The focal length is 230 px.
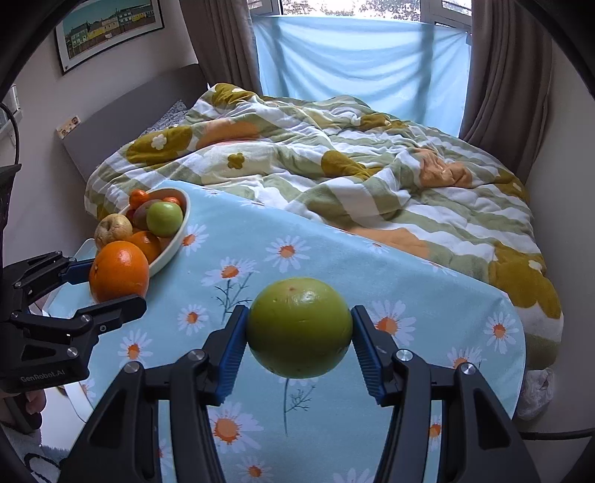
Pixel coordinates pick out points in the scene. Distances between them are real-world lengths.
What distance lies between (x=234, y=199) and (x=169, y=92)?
137.0 cm

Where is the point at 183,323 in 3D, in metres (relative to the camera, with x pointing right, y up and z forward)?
(-0.135, -0.081, 0.236)

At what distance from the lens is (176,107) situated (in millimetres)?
1099

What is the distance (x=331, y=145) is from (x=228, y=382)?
0.74m

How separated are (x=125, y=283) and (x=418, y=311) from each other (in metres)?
0.27

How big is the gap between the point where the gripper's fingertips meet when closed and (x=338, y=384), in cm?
10.9

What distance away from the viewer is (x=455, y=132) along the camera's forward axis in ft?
3.19

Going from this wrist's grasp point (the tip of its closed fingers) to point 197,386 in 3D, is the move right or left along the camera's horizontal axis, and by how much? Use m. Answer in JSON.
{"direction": "left", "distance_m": 0.035}

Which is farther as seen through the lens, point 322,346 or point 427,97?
point 427,97

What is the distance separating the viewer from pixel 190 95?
1.16 m

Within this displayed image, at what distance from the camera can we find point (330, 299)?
0.320ft

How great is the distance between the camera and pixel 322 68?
1.06m

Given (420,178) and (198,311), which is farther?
(420,178)

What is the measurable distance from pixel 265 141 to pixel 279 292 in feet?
2.78

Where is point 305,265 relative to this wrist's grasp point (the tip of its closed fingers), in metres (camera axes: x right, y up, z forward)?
(0.007, 0.024, 0.140)

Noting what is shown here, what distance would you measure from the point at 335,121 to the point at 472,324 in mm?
937

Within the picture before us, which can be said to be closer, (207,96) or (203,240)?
(203,240)

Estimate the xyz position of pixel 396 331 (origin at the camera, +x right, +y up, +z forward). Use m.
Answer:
(0.101, -0.079, 0.209)

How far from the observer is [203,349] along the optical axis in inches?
3.13

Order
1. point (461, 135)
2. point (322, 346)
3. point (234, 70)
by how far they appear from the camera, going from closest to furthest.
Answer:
point (322, 346)
point (461, 135)
point (234, 70)

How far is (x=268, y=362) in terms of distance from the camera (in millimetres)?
99

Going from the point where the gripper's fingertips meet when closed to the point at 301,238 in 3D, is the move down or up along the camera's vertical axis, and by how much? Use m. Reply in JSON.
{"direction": "up", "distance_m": 0.056}

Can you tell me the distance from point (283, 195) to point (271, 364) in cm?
54.4

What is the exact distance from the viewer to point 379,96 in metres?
1.05

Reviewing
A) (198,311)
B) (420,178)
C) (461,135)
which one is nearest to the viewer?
(198,311)

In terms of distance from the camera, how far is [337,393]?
18.1cm

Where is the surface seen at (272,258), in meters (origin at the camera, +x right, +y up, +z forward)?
(-0.032, -0.006, 0.279)
